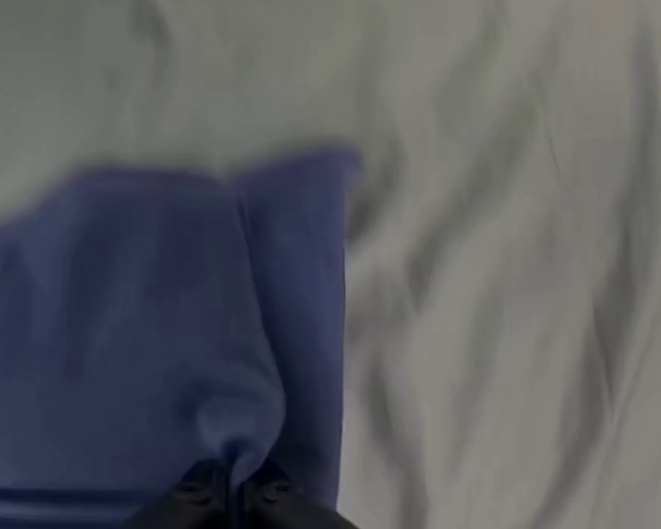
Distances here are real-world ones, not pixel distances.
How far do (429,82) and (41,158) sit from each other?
0.688ft

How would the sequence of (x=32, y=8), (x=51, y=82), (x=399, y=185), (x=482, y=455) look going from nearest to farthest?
1. (x=482, y=455)
2. (x=399, y=185)
3. (x=51, y=82)
4. (x=32, y=8)

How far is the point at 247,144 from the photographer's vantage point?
194mm

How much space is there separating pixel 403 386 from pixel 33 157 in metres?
0.222

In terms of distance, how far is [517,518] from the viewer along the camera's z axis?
0.487 ft

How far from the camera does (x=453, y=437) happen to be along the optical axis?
15.6cm

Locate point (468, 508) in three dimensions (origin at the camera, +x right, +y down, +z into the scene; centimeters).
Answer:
(5.8, 9.2, 14.9)

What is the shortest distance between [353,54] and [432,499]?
8.21 inches

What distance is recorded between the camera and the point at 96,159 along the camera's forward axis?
19.4 cm

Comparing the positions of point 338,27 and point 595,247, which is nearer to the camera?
point 595,247

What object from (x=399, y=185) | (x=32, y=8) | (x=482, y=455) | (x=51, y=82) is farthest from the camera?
(x=32, y=8)

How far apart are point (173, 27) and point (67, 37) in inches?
3.33

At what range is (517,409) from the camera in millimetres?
160

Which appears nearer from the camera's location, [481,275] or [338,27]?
[481,275]

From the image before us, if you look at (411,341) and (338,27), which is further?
(338,27)

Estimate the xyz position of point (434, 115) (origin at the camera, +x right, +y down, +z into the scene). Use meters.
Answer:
(0.052, -0.070, 0.199)

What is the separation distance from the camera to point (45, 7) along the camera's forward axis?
0.254 m

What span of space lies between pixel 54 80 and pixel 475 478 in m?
0.310

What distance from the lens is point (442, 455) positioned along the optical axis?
0.504ft

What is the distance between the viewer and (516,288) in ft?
0.564

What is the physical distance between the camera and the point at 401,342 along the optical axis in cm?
16.5

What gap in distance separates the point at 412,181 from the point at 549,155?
73 mm

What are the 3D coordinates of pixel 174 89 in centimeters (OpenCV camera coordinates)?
(-7.9, -9.5, 20.8)
